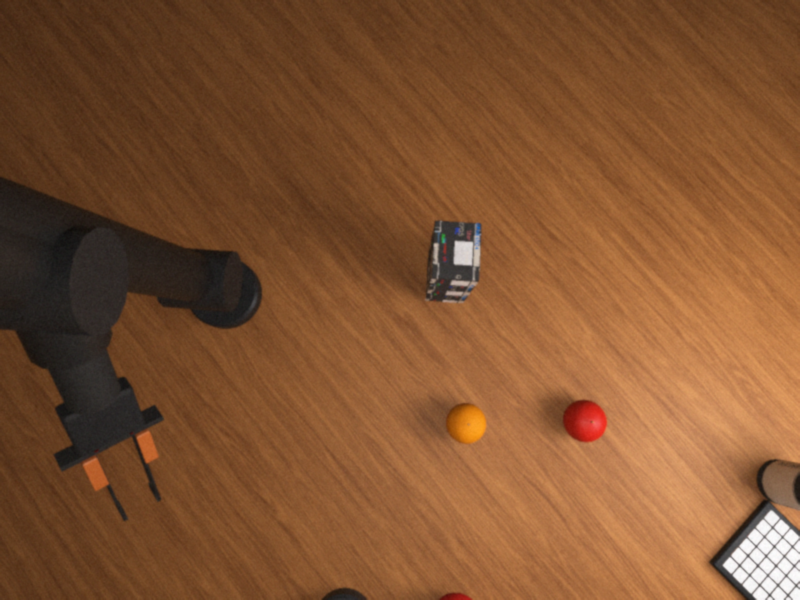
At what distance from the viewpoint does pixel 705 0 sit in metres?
1.000

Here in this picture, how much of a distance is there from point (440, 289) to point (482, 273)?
0.461 ft

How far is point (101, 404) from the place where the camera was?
0.511 metres

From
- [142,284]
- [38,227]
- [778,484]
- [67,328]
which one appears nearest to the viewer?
[38,227]

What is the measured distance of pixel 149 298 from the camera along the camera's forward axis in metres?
0.914

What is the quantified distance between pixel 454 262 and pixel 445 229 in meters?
0.046

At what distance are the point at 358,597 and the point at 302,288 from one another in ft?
1.544

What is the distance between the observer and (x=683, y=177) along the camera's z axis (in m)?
0.947

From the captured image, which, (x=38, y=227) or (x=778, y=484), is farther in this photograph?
(x=778, y=484)

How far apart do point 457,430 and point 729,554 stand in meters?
0.445

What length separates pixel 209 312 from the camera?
0.875 m

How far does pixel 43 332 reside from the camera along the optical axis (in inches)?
17.09

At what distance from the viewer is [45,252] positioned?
394 millimetres

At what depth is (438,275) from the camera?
72.7cm

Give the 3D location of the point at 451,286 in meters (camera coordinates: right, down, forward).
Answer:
(0.071, -0.019, 0.779)

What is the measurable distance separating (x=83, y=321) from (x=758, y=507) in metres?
0.942

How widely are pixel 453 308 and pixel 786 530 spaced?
0.594 m

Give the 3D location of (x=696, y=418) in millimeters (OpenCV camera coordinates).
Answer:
(464, 186, 883)

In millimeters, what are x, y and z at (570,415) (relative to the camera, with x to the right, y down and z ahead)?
(254, 172, 839)

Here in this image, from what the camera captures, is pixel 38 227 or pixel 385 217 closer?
pixel 38 227

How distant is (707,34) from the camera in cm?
98.9

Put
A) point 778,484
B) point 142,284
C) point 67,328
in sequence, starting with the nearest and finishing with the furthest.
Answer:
point 67,328 → point 142,284 → point 778,484
